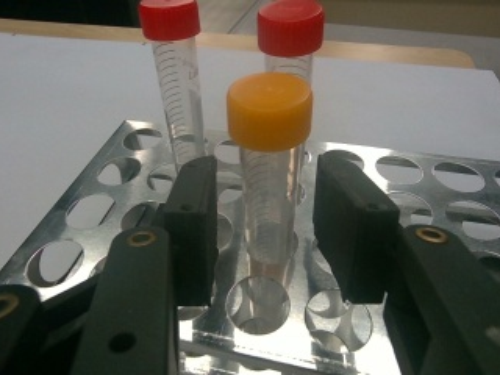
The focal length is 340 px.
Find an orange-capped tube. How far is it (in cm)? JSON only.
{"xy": [267, 99], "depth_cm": 7.7}
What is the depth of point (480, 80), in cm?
33.8
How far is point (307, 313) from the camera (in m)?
0.096
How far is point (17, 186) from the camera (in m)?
0.250
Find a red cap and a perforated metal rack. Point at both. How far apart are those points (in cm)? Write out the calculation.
Red cap: pixel (169, 16), depth ≈ 11.4 cm
Perforated metal rack: pixel (280, 325), depth ≈ 9.5 cm
Gap across the image ≈ 10.2 cm
Depth gap = 11.4 - 9.5 = 1.9 cm
Straight-line distance = sqrt(gap across the image^2 + depth gap^2) = sqrt(10.2^2 + 1.9^2) = 10.4 cm
